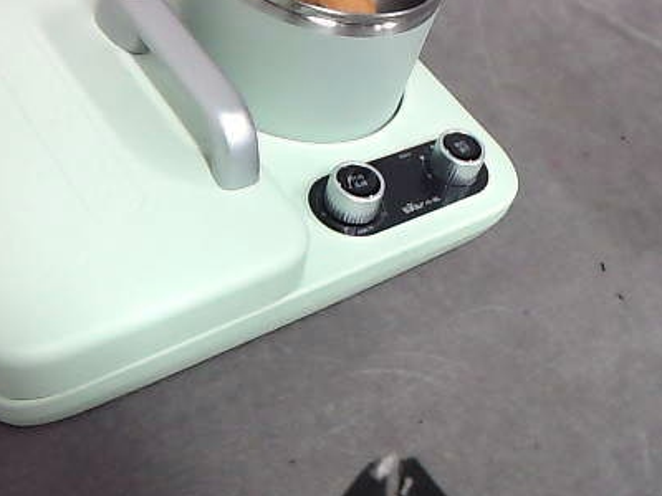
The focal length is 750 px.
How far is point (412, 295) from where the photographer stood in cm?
49.1

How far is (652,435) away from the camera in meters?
0.460

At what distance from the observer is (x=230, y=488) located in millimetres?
383

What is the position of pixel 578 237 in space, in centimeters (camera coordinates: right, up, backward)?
(18.9, 0.9, -56.4)

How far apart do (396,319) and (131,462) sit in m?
0.180

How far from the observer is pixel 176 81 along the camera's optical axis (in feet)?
1.287

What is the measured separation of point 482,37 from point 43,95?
43.0cm

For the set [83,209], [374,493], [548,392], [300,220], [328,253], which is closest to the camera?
[374,493]

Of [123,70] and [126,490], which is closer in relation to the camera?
[126,490]

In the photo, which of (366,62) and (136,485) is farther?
(366,62)

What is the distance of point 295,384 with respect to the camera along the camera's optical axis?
43.0cm

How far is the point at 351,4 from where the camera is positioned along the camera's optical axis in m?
0.444

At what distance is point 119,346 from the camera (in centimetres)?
34.1

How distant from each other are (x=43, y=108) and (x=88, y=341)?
13.5cm

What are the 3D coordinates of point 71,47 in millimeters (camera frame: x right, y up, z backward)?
(-139, 108, -431)

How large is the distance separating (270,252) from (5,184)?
12.3cm

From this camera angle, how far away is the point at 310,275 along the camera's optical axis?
0.408 metres

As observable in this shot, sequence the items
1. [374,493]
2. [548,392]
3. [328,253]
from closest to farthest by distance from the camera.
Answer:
[374,493], [328,253], [548,392]

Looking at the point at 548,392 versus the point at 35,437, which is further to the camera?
the point at 548,392

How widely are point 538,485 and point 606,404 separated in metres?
0.083

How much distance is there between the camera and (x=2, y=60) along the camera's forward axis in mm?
413

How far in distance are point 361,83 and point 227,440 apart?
0.218 meters

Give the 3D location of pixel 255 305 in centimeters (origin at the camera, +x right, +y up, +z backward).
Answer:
(-3.8, -2.9, -38.0)
